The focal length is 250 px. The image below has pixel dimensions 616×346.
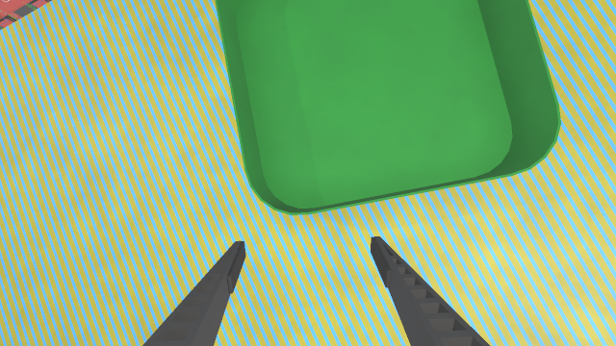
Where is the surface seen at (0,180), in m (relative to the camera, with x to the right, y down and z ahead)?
(-0.432, 0.010, 0.352)

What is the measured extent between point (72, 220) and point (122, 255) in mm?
87

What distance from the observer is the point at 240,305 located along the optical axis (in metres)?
0.304

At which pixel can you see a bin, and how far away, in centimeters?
[384,96], 30.0 centimeters

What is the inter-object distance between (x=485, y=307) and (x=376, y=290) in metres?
0.117

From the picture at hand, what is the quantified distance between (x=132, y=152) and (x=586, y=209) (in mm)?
544

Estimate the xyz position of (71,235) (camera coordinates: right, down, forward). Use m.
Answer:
(-0.316, 0.084, 0.334)

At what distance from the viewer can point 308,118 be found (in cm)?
30.8

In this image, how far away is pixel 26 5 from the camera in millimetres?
1260

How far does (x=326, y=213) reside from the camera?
30.0 centimetres

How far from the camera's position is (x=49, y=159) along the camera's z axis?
34.6 centimetres

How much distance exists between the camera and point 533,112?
250 mm

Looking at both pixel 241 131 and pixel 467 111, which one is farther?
pixel 467 111

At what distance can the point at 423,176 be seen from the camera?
289 millimetres

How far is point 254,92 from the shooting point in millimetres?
317

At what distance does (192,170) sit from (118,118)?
0.129m

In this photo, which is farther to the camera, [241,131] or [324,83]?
[324,83]
